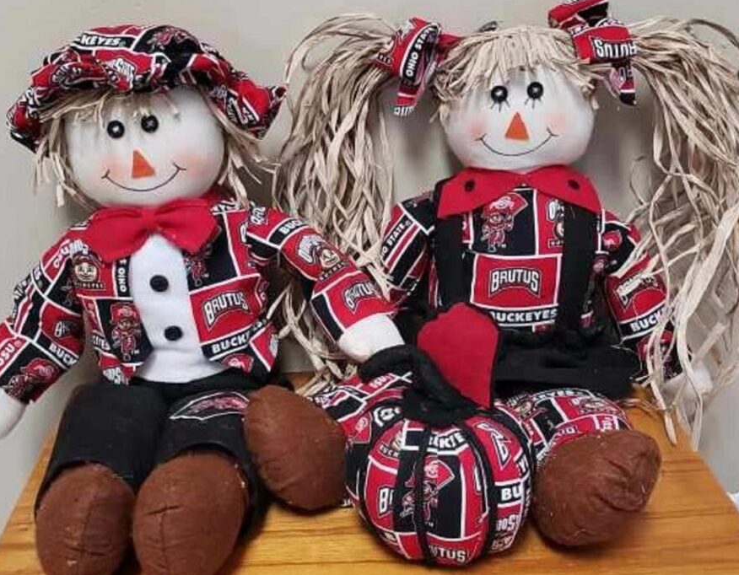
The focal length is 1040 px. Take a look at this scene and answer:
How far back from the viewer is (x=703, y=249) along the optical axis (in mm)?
800

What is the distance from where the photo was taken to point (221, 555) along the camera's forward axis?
0.61 m

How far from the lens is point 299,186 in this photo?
0.81 metres

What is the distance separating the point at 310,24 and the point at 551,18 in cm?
18

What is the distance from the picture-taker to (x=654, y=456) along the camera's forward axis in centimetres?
62

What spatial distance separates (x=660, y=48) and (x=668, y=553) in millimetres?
358

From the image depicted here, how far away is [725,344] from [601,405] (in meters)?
0.21

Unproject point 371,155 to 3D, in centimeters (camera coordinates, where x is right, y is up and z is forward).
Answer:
(0, 10, 81)

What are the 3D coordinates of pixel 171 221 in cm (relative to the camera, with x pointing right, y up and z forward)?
(-14, 5, 72)

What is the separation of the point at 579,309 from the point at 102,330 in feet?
1.14

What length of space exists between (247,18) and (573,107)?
26 centimetres

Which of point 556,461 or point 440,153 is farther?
point 440,153

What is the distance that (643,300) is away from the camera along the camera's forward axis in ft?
2.55

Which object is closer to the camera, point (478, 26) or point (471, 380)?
point (471, 380)

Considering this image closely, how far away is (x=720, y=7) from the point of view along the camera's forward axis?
80 cm

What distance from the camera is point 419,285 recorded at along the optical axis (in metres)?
0.81

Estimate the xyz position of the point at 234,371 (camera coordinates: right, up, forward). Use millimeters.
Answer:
(-98, -61, 759)

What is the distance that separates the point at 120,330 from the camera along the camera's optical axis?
745mm

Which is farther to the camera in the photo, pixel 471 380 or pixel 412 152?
pixel 412 152

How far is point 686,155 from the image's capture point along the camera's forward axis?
806 mm

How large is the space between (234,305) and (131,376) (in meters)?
0.09
